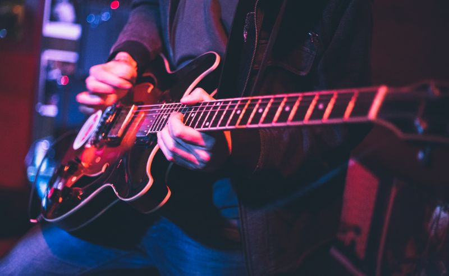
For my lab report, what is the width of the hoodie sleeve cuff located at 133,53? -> 84 mm
